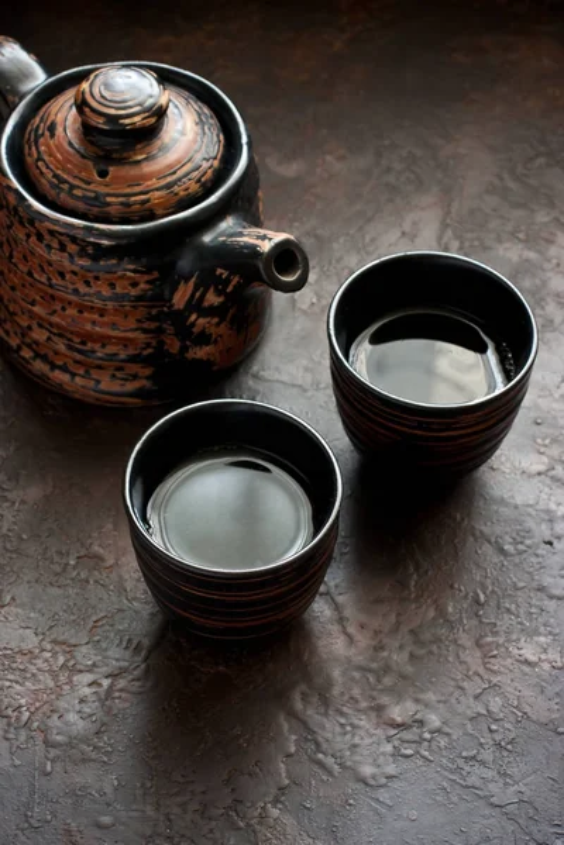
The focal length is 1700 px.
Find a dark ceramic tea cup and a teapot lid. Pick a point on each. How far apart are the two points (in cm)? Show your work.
Dark ceramic tea cup: at (231, 514), depth: about 60.9 cm
Teapot lid: at (124, 148), depth: about 62.6 cm
Offset across the image: about 14.0 cm
Depth offset = 62.6 - 60.9 = 1.7 cm
Straight-line distance = sqrt(offset across the image^2 + depth offset^2) = sqrt(14.0^2 + 1.7^2) = 14.1 cm
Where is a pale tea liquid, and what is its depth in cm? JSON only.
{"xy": [230, 511], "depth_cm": 61.0}
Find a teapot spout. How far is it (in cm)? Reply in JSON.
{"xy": [255, 254], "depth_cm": 62.5}
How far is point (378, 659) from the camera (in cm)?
61.3
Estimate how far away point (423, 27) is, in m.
0.82
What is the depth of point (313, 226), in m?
0.74
